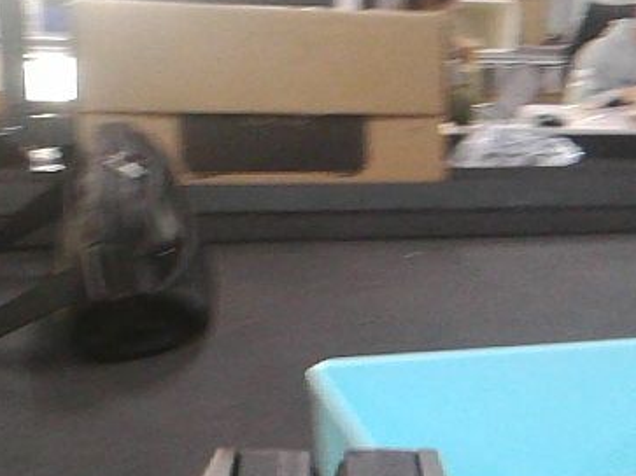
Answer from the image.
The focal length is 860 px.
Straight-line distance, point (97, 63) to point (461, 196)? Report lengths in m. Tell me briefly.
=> Looks like 0.493 m.
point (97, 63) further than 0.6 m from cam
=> yep
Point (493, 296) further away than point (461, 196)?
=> nope
